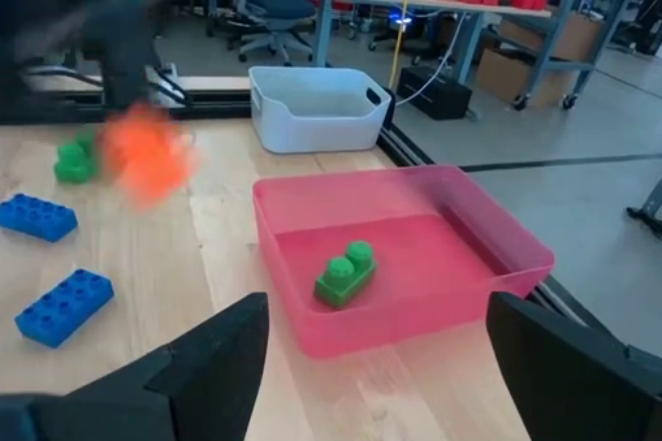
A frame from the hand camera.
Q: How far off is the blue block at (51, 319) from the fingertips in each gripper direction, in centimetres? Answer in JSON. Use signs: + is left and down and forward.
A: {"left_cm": 21.8, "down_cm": 10.8, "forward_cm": 16.8}
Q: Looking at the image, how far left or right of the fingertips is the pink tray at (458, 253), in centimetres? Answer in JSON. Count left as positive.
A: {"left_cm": -12.4}
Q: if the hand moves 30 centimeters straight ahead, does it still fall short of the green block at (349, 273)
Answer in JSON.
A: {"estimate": false}
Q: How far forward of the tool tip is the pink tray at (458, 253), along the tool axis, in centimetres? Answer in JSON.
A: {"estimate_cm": 33.7}
